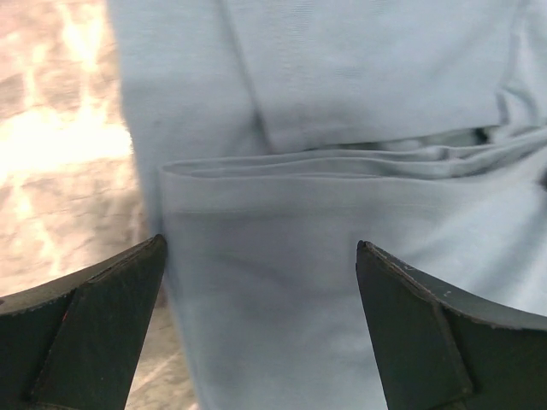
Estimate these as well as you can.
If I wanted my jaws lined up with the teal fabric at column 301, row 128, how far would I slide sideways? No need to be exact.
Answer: right 2cm
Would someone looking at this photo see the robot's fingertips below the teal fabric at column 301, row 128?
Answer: yes
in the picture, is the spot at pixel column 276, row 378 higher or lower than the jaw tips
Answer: lower
